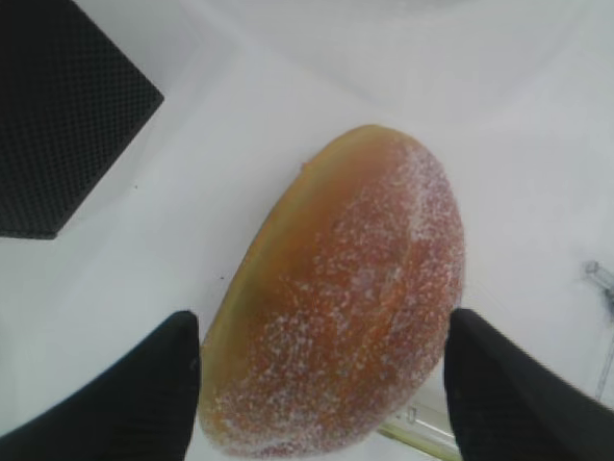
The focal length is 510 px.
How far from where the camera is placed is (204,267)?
20.0 centimetres

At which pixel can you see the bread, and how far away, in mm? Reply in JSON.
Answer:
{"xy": [343, 303], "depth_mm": 137}

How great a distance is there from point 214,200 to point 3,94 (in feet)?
0.289

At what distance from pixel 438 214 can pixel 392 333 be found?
0.125 feet

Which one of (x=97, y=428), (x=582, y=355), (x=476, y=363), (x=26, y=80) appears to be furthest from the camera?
(x=582, y=355)

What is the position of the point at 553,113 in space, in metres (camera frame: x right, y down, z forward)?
(0.097, -0.046, 0.201)

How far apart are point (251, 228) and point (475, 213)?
0.087 m

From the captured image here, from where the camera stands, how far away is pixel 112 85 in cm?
16.2

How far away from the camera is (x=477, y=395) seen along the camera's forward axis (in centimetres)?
10.0

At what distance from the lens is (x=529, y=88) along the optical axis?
20.2 centimetres

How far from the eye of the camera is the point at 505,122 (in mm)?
201

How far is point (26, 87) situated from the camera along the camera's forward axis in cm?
12.9

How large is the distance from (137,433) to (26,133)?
9.6 cm

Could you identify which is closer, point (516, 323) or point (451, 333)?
point (451, 333)

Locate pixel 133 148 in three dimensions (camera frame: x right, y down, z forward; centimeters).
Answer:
(-6.9, -3.3, 20.3)

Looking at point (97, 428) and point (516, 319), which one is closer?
point (97, 428)

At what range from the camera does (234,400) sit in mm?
141

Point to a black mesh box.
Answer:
(42, 104)

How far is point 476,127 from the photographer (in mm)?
201
